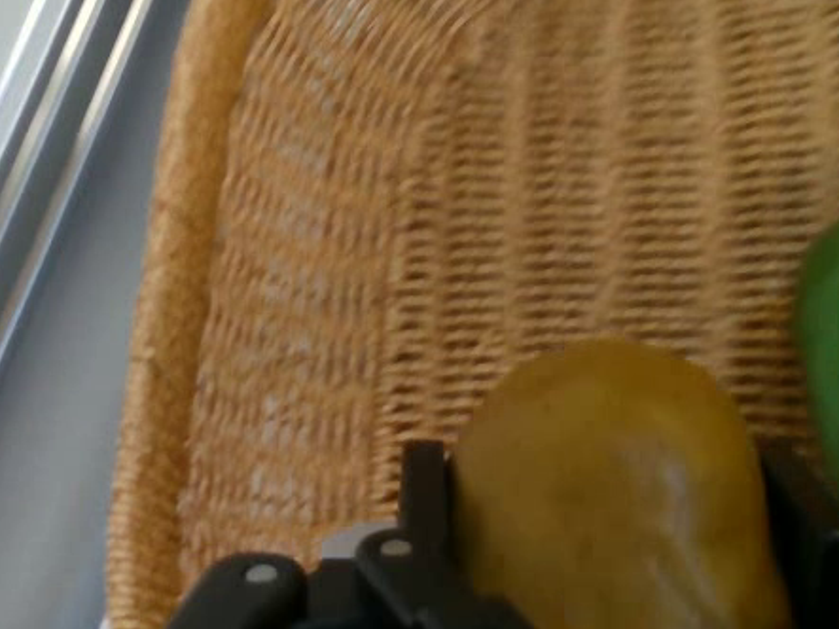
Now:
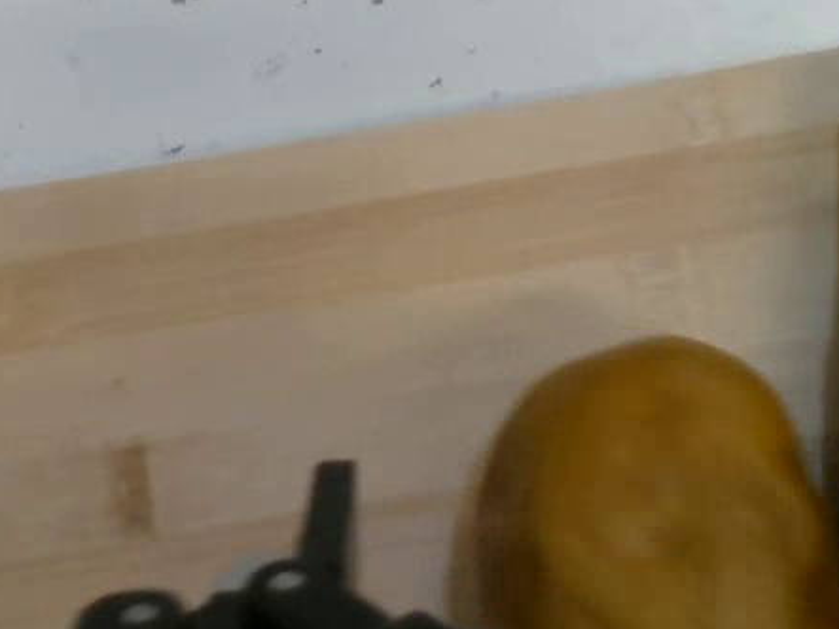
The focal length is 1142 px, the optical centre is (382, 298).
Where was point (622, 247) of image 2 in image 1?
out of view
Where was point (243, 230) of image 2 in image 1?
out of view
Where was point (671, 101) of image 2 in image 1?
out of view
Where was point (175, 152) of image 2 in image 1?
out of view
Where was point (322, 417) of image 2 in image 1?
out of view
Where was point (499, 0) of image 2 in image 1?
out of view
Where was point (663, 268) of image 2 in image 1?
out of view
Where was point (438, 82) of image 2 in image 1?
out of view
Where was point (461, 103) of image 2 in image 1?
out of view
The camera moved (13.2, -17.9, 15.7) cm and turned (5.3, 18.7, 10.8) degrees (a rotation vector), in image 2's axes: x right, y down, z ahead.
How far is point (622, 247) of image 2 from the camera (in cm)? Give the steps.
In image 1: out of view, so can't triangulate
Estimated depth ~ 26.8 cm
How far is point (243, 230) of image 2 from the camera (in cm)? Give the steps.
In image 1: out of view, so can't triangulate
Estimated depth ~ 27.8 cm
